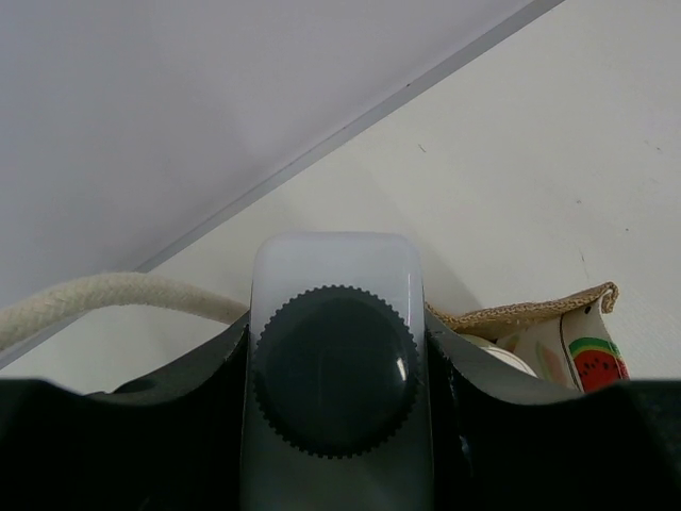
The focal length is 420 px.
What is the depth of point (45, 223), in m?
0.268
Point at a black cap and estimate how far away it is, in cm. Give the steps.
Position in the image: (336, 356)
Edges: (335, 286), (335, 456)
Size in the image = 456 - 286 = 170 px
Actual size ≈ 3.6 cm
Distance from the camera = focal length * actual size / size in the image = 420 * 3.6 / 170 = 8.9 cm
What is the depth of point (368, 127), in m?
0.393
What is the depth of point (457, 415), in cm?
7.6
